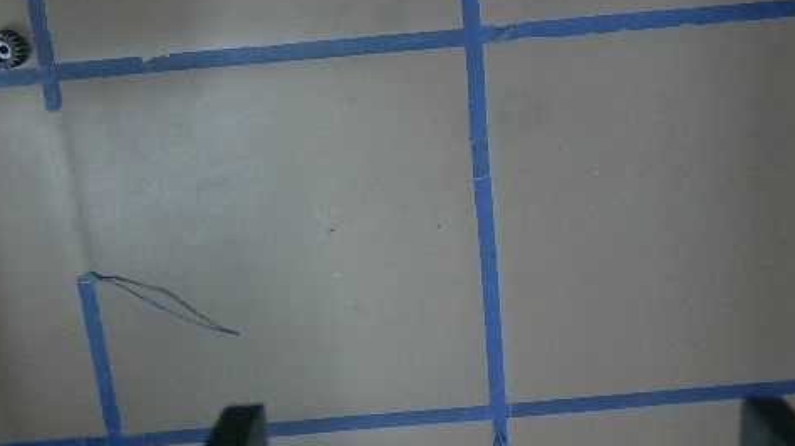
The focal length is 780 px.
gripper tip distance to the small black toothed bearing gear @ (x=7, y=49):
39.9 centimetres.
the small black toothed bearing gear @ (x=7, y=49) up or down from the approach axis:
Up.
